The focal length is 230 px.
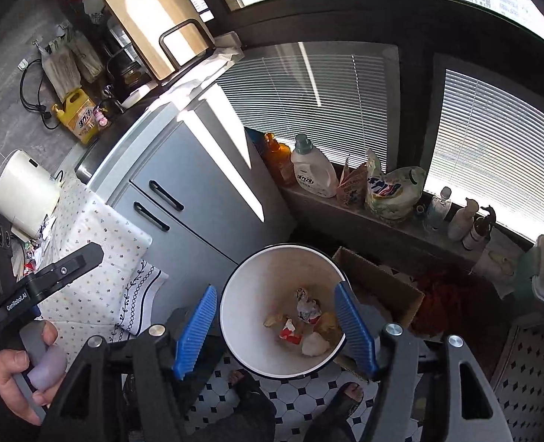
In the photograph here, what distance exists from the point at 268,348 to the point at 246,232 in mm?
459

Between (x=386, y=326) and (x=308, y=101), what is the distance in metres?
0.676

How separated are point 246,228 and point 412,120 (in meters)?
0.644

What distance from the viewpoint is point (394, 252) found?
2.668 feet

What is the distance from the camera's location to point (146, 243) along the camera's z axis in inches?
17.87

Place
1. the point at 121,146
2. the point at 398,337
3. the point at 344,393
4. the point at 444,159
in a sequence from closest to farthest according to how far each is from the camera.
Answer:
1. the point at 398,337
2. the point at 121,146
3. the point at 444,159
4. the point at 344,393

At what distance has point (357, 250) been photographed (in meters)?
1.014

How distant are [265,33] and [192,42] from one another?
7.38 inches

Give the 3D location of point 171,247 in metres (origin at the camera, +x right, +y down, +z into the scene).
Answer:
(-0.277, 0.073, 0.584)

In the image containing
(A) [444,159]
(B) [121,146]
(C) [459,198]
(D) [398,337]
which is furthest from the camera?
(C) [459,198]

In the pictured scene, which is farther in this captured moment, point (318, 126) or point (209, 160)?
point (318, 126)

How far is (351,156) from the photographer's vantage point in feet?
2.370

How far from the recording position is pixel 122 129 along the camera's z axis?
0.666 metres

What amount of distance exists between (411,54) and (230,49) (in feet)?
1.460

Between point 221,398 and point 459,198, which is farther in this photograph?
point 221,398

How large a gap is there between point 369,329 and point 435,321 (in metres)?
0.875

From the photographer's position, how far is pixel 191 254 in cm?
65.2

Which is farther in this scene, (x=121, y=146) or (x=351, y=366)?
(x=351, y=366)

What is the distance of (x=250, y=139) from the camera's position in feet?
2.245

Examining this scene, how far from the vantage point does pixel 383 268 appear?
0.968 metres

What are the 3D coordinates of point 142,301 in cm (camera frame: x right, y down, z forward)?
(-34.9, 21.4, 51.5)

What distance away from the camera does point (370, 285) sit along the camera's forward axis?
2.235ft

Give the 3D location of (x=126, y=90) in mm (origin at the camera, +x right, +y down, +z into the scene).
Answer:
(-473, -427, 540)
